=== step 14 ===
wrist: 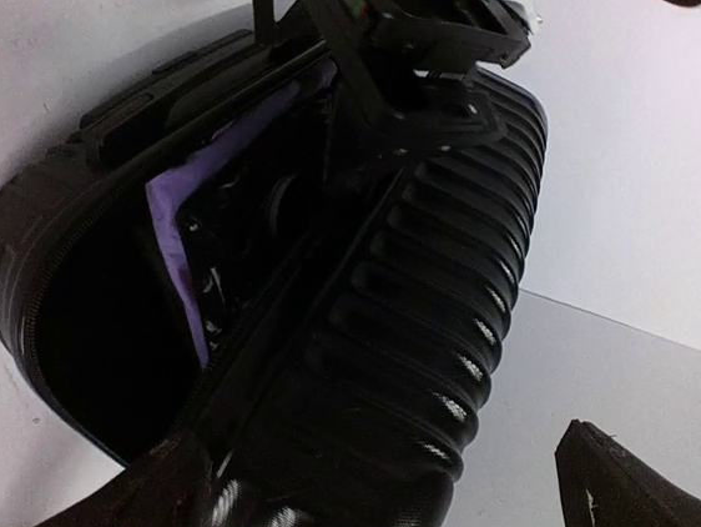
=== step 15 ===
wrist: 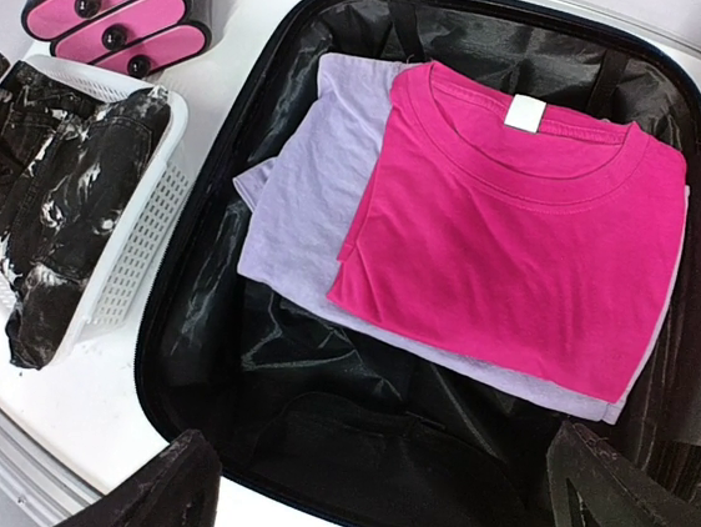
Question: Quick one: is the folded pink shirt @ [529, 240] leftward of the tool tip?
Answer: No

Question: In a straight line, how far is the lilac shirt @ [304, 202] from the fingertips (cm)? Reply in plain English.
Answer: From the fingertips, the distance to the lilac shirt @ [304, 202] comes to 24.6 centimetres.

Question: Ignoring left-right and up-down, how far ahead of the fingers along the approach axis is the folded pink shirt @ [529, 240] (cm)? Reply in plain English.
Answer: Along where the gripper points, the separation between its tips and the folded pink shirt @ [529, 240] is 18.6 centimetres.

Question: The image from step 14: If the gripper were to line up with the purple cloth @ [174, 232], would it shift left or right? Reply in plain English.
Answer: To line up with the purple cloth @ [174, 232], the gripper must shift left.

